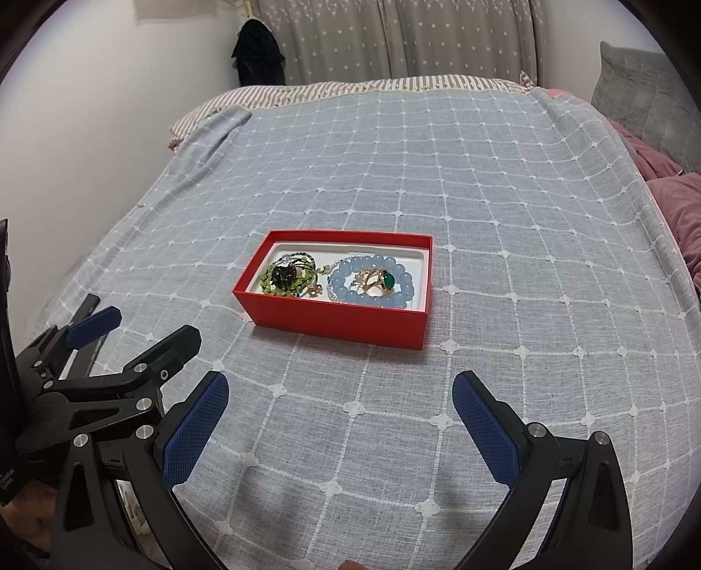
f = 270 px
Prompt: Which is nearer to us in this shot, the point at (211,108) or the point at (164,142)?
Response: The point at (211,108)

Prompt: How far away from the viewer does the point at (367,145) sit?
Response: 61.2 cm

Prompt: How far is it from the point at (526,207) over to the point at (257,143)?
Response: 80.6 cm

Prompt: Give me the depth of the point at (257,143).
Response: 76.5 cm

